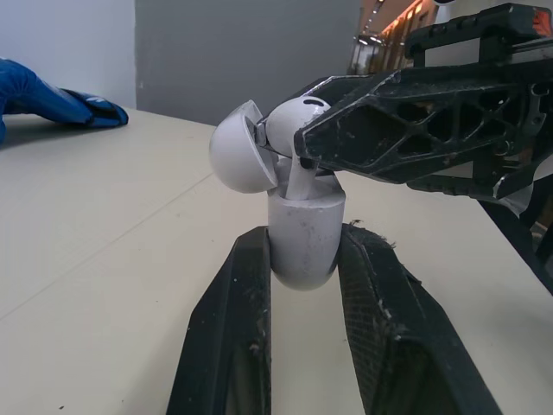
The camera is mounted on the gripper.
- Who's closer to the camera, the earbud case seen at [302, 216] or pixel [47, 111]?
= earbud case seen at [302, 216]
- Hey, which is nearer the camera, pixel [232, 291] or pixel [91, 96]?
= pixel [232, 291]
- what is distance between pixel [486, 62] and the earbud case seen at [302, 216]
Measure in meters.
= 0.064
